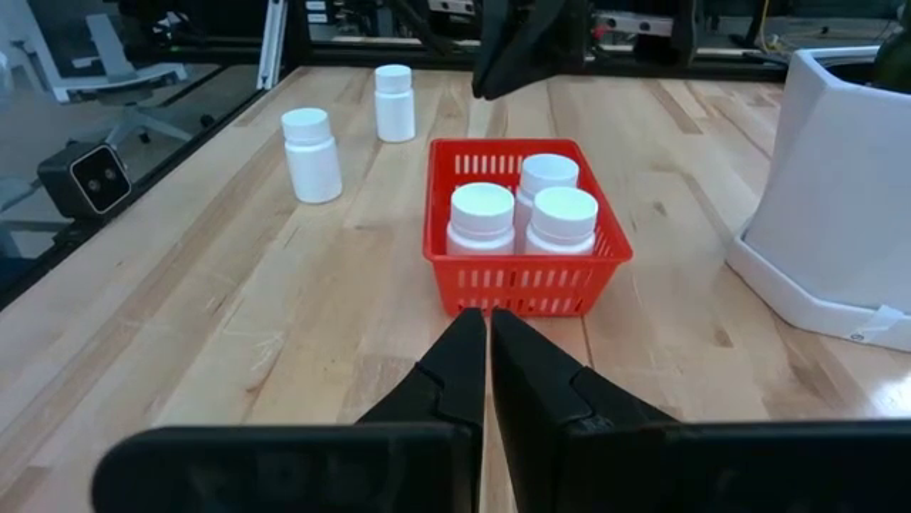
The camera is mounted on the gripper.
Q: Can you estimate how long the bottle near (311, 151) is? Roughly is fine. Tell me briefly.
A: Around 0.08 m, longest side.
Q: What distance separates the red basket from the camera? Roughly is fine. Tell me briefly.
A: 0.26 m, roughly.
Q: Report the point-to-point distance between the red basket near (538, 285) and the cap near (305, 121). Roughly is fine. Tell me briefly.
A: Around 0.22 m, point to point.
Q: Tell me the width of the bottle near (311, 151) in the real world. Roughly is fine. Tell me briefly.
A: Probably around 0.04 m.
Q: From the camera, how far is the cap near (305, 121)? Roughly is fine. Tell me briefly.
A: Somewhere near 0.36 m.
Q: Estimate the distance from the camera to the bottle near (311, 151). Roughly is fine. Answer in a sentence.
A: Its depth is about 0.37 m.
